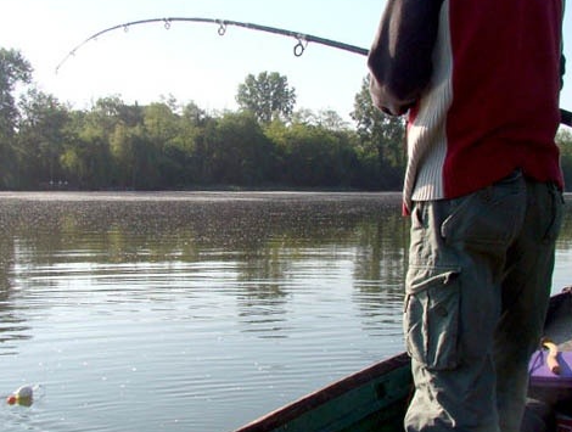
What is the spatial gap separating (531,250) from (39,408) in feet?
19.7

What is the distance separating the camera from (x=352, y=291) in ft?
49.9

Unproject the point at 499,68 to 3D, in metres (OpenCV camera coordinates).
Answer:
(0.68, -0.47, 2.71)

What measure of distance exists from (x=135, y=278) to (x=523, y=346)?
13559mm

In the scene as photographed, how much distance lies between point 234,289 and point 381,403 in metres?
10.7

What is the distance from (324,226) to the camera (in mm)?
31339

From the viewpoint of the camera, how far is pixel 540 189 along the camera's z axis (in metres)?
2.85

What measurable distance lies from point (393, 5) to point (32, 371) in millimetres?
7310

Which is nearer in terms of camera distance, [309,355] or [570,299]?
[570,299]

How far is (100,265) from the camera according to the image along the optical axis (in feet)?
58.5

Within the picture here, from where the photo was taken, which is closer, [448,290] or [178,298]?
[448,290]

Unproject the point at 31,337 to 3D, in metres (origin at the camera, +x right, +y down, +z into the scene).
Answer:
(-3.22, 1.54, 10.67)

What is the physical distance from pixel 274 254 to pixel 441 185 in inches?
707

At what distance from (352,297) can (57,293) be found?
4972 mm

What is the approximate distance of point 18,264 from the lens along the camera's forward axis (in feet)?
59.2

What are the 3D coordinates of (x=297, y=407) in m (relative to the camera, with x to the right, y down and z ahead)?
(0.05, 0.86, 3.84)

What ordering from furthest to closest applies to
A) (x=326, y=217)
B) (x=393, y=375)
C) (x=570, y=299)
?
(x=326, y=217) → (x=570, y=299) → (x=393, y=375)

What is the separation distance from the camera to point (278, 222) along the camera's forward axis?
3275 cm

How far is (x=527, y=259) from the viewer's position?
9.49 feet

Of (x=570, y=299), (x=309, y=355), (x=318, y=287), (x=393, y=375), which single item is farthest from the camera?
(x=318, y=287)

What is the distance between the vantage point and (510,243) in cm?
279

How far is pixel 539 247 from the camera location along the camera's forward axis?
2905 mm

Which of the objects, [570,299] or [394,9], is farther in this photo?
[570,299]
